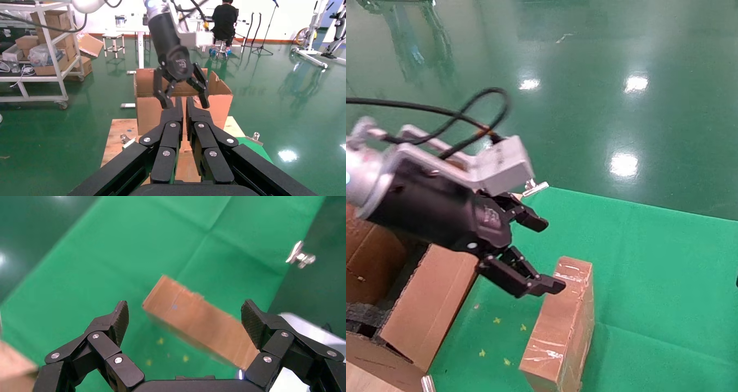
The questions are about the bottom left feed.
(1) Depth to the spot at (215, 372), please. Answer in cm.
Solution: 43.2 cm.
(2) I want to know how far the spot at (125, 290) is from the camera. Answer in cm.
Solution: 45.6 cm.
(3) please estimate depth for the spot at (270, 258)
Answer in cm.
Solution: 52.2 cm.
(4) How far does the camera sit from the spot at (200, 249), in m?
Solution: 0.505 m.
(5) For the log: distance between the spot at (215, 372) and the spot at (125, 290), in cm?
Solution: 30.3 cm.
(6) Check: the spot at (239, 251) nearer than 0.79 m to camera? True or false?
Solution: True.
